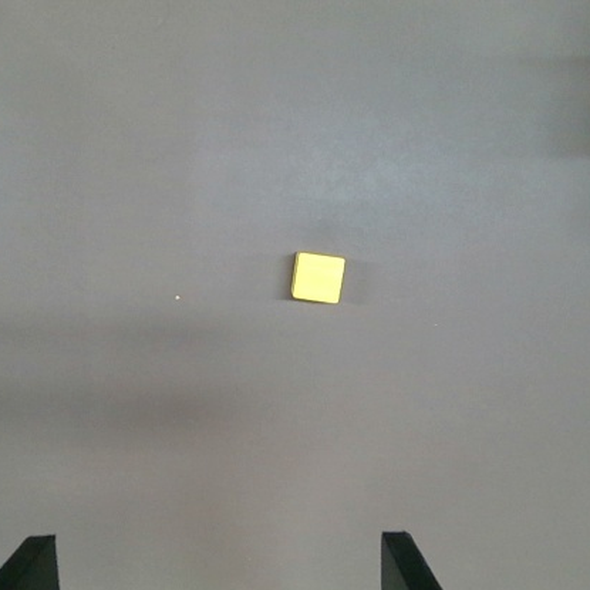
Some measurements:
Input: What gripper opening do I need for the block @ (319,277)? Reply in plain English.
Output: 5.7 centimetres wide.
Input: How far back from the lens is the block @ (319,277)? Reply in plain English.
Output: 59.3 centimetres, roughly.
